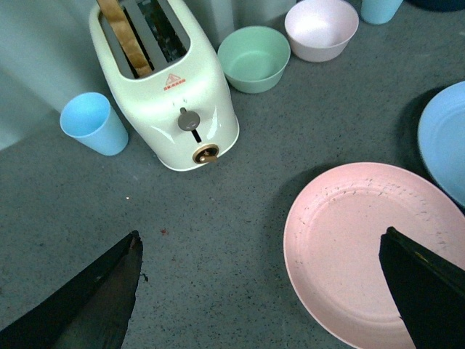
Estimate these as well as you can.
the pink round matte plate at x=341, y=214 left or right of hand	Right.
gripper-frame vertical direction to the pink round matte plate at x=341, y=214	Down.
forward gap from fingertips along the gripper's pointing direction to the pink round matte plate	23.7 cm.
